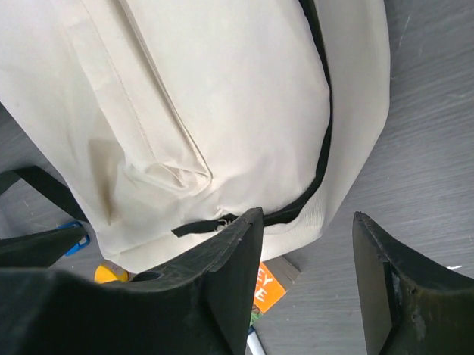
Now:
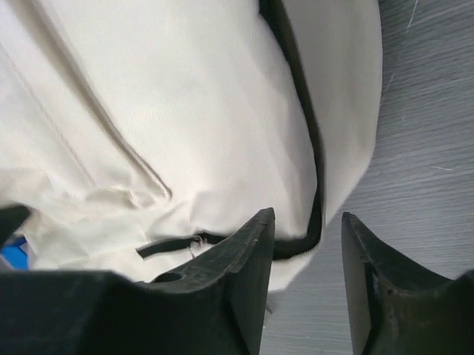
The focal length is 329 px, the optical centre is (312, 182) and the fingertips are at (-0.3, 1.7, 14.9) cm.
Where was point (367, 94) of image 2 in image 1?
[378, 38]
